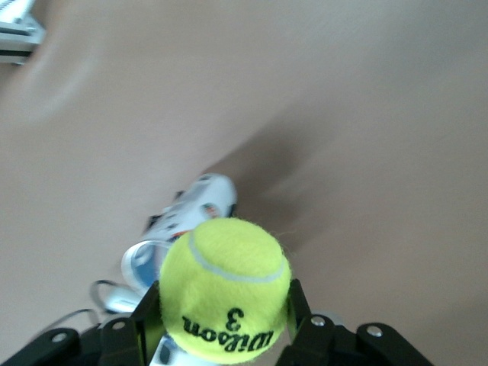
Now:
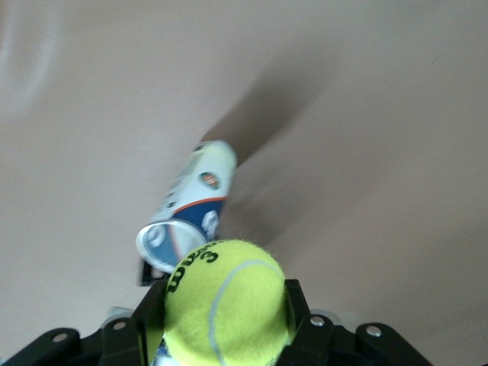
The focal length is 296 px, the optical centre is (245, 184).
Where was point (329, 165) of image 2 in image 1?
[324, 216]
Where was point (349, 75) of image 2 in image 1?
[353, 136]
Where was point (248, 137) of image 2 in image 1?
[252, 178]
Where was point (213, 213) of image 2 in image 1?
hidden
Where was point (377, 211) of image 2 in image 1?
[364, 270]
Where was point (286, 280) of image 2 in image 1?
on the gripper
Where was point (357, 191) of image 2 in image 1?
[348, 247]
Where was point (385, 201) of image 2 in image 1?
[373, 261]
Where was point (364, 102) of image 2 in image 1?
[364, 162]
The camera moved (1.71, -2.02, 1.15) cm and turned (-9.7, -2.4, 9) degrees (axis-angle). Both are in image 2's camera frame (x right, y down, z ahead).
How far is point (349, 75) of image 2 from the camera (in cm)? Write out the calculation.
Same point in image 1: (353, 136)
Lens distortion: small
Corrected for the turn = (353, 136) rotated by (9.7, 2.4, -9) degrees = (359, 63)
Parallax in y = 63 - 75 = -12 px
Pixels from centre = 63 - 184 = -121 px
Depth = (focal length × move down - pixels from centre × move ahead) / parallax = (296 × (-2.02) - (-121) × 1.15) / (-12) = (-597.92 - (-139.15)) / (-12) = -458.77 / (-12) = 38.2 cm
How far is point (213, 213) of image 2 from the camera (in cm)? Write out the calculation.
Same point in image 1: hidden, so can't triangulate
Depth ≈ 34.4 cm
